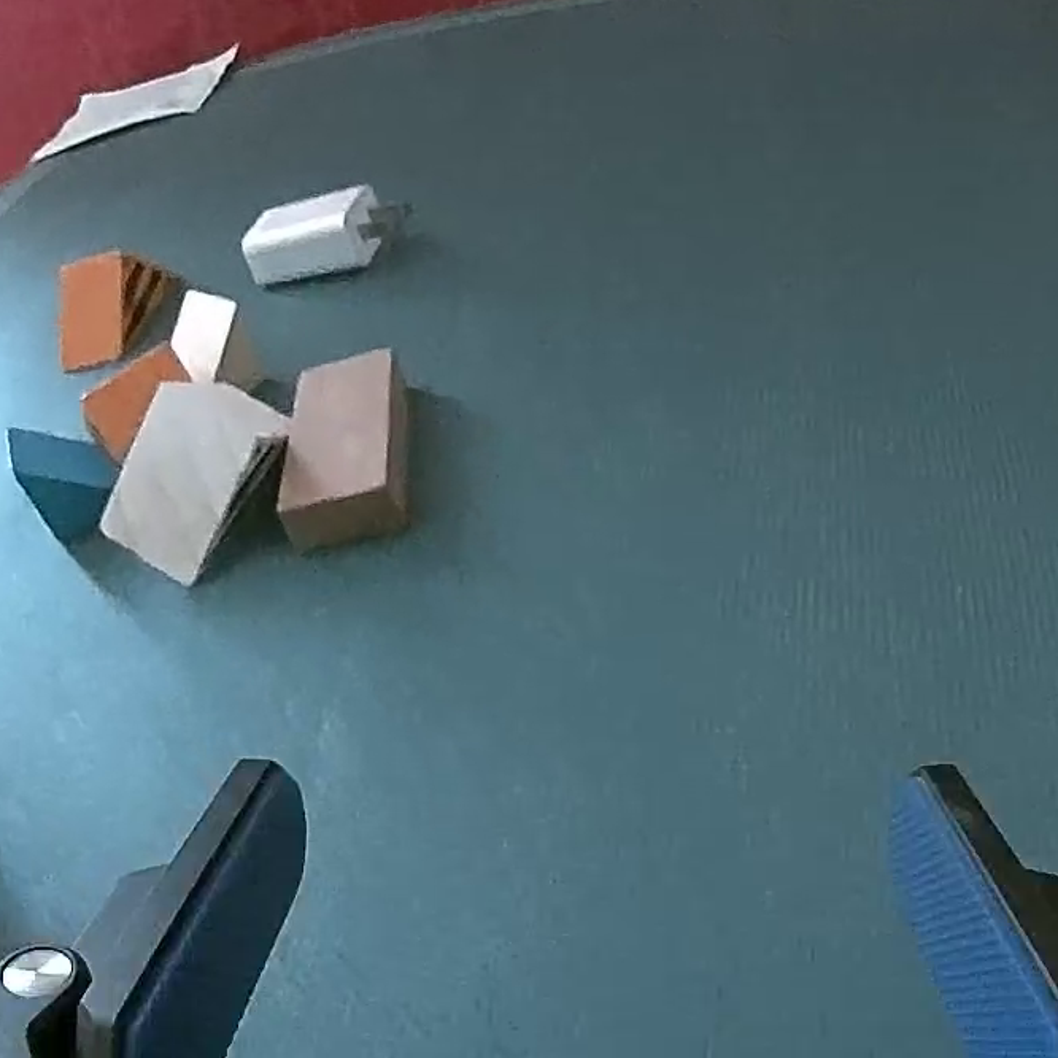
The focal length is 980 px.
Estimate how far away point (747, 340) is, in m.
0.260
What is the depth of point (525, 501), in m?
0.229
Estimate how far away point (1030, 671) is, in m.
0.167
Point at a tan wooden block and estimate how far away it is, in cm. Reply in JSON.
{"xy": [345, 486], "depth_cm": 22.5}
